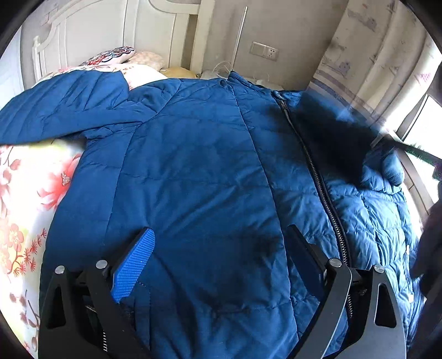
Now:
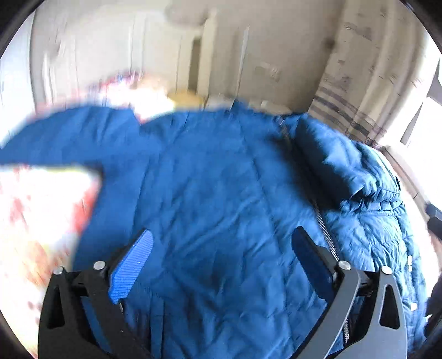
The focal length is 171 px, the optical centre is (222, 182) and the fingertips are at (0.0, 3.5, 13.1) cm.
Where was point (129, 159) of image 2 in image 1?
[114, 130]
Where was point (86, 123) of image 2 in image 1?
[71, 91]
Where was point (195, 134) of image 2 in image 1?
[188, 104]
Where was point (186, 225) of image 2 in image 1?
[174, 199]
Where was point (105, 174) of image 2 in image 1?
[87, 146]
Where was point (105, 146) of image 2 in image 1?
[90, 115]
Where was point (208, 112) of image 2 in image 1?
[203, 80]
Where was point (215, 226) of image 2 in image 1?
[208, 201]
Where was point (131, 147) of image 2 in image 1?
[117, 115]
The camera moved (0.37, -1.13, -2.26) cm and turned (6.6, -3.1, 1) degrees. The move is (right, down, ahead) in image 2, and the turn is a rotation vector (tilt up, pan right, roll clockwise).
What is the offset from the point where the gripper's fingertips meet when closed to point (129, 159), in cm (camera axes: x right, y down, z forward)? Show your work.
In image 1: (114, 130)
Lens distortion: too large to triangulate
Depth by eye ≈ 19.1 cm
Right of the camera ≈ -11.7 cm
Down from the camera ≈ -2.8 cm
Offset = (right, down, depth) - fingertips = (-11.7, -2.8, 19.1) - (0.0, 3.5, 13.1) = (-11.7, -6.3, 6.0) cm
Between the fingers? no
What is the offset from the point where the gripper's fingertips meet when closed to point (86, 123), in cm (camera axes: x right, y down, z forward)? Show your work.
In image 1: (71, 91)
Lens distortion: too large to triangulate
Depth by eye ≈ 18.8 cm
Right of the camera ≈ -20.9 cm
Down from the camera ≈ -9.0 cm
Offset = (right, down, depth) - fingertips = (-20.9, -9.0, 18.8) - (0.0, 3.5, 13.1) = (-20.9, -12.5, 5.7) cm
Between the fingers? no
